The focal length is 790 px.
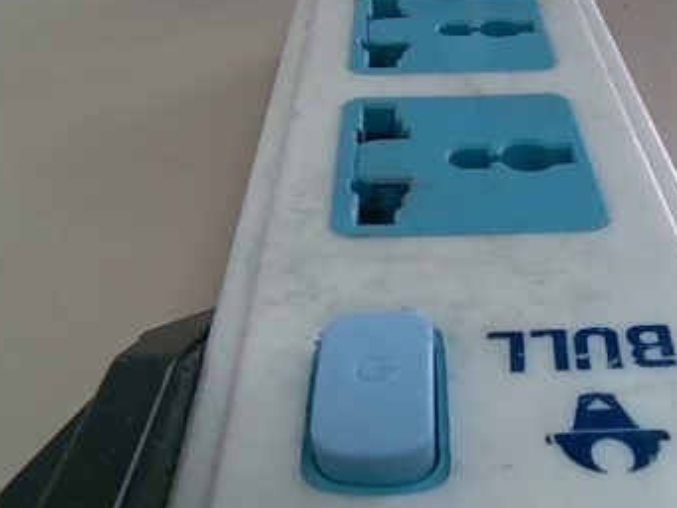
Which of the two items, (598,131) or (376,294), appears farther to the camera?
(598,131)

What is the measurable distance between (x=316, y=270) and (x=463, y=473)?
2.8 cm

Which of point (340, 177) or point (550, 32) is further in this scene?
point (550, 32)

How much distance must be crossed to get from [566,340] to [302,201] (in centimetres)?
3.7

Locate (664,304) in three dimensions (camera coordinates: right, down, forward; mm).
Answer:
(32, 5, 74)

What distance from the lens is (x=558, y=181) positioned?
0.093 m

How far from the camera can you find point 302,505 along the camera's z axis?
6.3cm

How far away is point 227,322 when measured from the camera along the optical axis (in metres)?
0.078

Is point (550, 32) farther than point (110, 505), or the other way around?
point (550, 32)

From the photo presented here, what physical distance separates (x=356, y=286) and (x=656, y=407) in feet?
0.102

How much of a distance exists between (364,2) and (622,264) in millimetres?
83

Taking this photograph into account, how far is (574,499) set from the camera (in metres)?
0.061

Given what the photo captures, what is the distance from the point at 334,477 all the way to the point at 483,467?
12 millimetres

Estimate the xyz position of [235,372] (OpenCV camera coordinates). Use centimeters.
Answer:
(-0.9, 1.1, 7.3)

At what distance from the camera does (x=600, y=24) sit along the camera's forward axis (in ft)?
0.431

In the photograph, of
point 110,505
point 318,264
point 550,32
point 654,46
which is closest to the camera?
point 110,505

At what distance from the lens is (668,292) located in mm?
76

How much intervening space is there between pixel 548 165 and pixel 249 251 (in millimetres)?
41

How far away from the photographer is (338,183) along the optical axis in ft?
0.316

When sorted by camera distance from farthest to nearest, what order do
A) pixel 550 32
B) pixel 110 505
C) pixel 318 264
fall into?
pixel 550 32 → pixel 318 264 → pixel 110 505

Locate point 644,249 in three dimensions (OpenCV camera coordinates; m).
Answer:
(0.032, -0.001, 0.081)

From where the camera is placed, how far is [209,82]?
179 millimetres

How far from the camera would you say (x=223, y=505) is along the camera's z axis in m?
0.063
